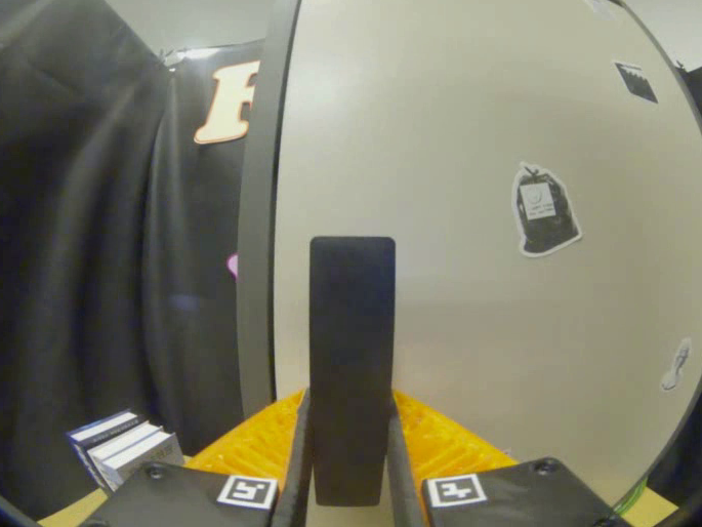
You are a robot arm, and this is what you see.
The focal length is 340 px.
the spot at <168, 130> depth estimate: 0.705 metres
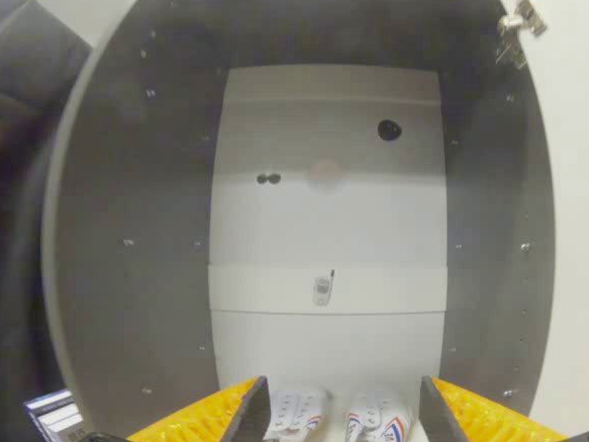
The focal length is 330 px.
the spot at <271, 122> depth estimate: 0.504 metres
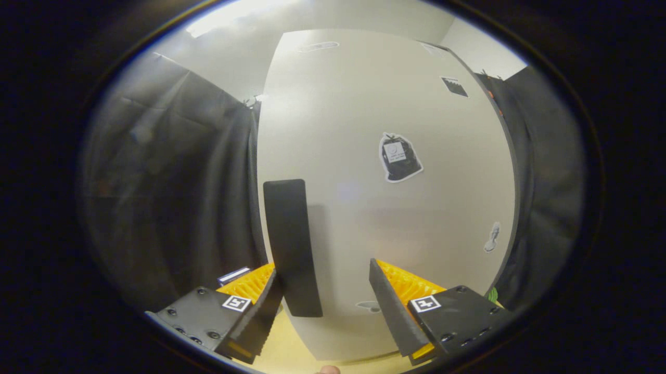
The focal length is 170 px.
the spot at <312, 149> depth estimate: 0.165 metres
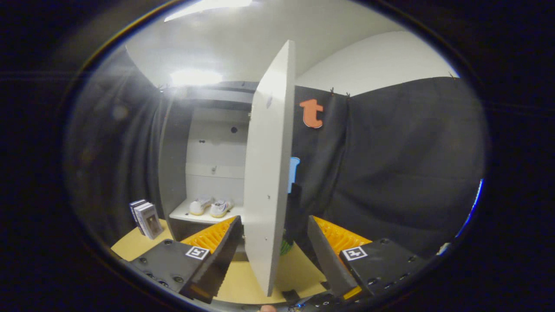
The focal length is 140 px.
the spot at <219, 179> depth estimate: 0.749 metres
